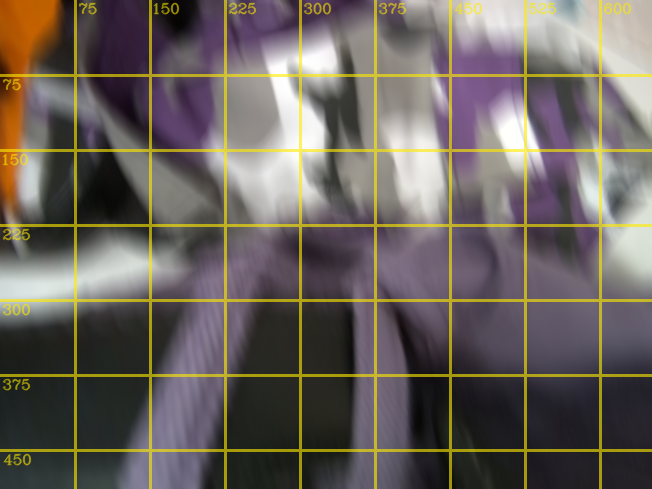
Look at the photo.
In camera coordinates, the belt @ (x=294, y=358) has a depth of 6.8 cm.
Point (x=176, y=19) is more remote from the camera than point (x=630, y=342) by 12.2 cm.
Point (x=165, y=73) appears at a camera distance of 16.6 cm.
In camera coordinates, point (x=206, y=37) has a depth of 20.4 cm.
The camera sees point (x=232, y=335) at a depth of 6.5 cm.
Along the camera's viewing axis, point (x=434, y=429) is 8.2 cm out.
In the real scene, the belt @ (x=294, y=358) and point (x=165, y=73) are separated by 16.8 cm, point to point.
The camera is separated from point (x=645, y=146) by 18.2 cm.
